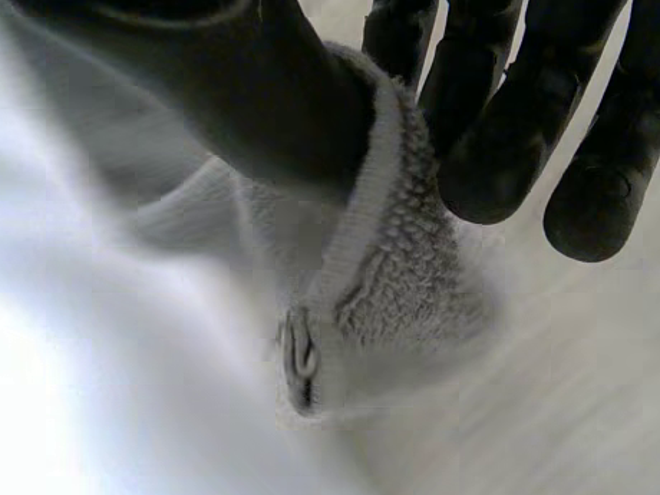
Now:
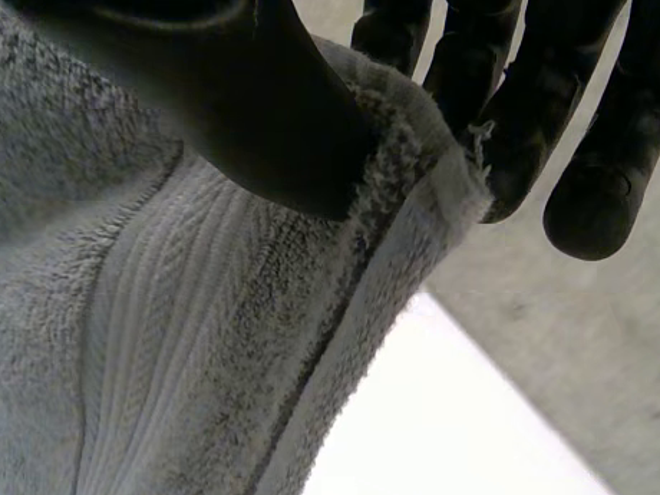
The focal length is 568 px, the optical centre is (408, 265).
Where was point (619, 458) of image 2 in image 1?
out of view
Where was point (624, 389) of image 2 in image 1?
out of view
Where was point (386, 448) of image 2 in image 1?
out of view
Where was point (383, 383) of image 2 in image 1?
out of view
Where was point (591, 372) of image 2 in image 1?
out of view
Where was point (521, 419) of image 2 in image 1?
out of view
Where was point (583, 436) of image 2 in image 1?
out of view
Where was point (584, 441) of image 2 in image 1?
out of view
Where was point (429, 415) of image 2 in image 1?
out of view
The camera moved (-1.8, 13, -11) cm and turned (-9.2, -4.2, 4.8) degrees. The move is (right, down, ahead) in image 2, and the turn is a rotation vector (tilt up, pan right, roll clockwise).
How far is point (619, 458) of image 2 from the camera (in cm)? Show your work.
In image 1: out of view, so can't triangulate
Depth ≈ 65.6 cm
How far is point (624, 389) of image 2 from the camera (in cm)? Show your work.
In image 1: out of view, so can't triangulate
Depth ≈ 65.2 cm
